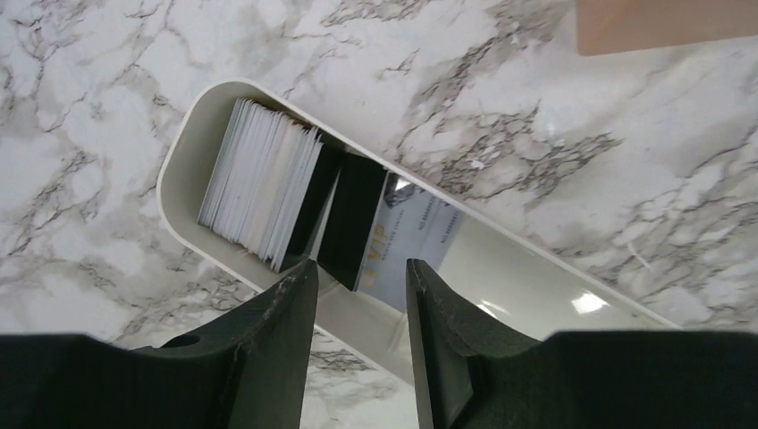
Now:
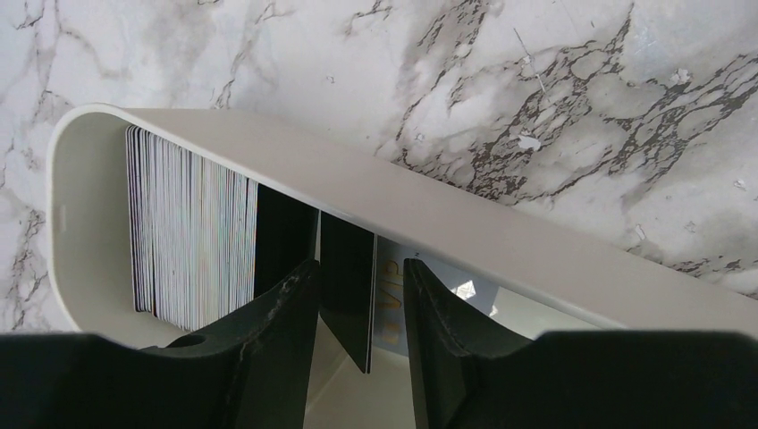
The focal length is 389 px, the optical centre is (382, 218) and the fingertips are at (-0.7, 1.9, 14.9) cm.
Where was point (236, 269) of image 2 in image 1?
[287, 201]
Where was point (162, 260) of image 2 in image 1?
[232, 188]
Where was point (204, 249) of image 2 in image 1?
[268, 183]
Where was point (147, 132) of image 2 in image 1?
[249, 103]
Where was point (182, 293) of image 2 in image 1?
[240, 214]
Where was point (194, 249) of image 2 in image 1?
[261, 183]
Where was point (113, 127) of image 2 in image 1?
[234, 95]
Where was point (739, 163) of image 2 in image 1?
[585, 194]
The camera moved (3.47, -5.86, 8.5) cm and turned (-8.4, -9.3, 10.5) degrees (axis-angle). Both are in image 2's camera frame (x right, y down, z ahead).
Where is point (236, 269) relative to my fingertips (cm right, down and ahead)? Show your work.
In image 1: (287, 201)
Lens distortion: small
Without the rotation = (287, 201) rotated by (8.4, 9.3, -10.5) degrees = (344, 156)
Disparity in y = 156 − 269 = -113 px
Pixels from centre = 156 − 218 = -62 px
Depth = (focal length × move down − pixels from centre × move ahead) / disparity = (389 × (-5.86) − (-62) × 8.5) / (-113) = (-2279.54 − (-527)) / (-113) = -1752.54 / (-113) = 15.5 cm
Right of the camera = (x − centre x) × depth / focal length = (236 − 382) × 15.5 / 389 = -5.8 cm
Down from the camera = (y − centre y) × depth / focal length = (269 − 218) × 15.5 / 389 = 2.0 cm
Offset = (right, down, depth) − fingertips = (-5.8, 2.0, 15.5) − (-0.7, 1.9, 14.9) = (-5.1, 0.1, 0.6) cm
If I closed now, would that point be between the fingertips? no
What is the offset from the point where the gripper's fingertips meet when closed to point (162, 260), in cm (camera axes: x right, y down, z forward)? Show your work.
In image 1: (232, 188)
Lens distortion: small
Without the rotation = (232, 188) rotated by (8.4, 9.3, -10.5) degrees = (291, 154)
Disparity in x = 291 − 162 = 129 px
Pixels from centre = 291 − 382 = -91 px
Depth = (focal length × move right − pixels from centre × move ahead) / disparity = (389 × 3.47 − (-91) × 8.5) / 129 = (1349.83 − (-773.5)) / 129 = 2123.33 / 129 = 16.5 cm
Right of the camera = (x − centre x) × depth / focal length = (162 − 382) × 16.5 / 389 = -9.3 cm
Down from the camera = (y − centre y) × depth / focal length = (260 − 218) × 16.5 / 389 = 1.8 cm
Offset = (right, down, depth) − fingertips = (-9.3, 1.8, 16.5) − (-0.7, 1.9, 14.9) = (-8.6, -0.1, 1.6) cm
If I closed now, would that point be between the fingertips? no
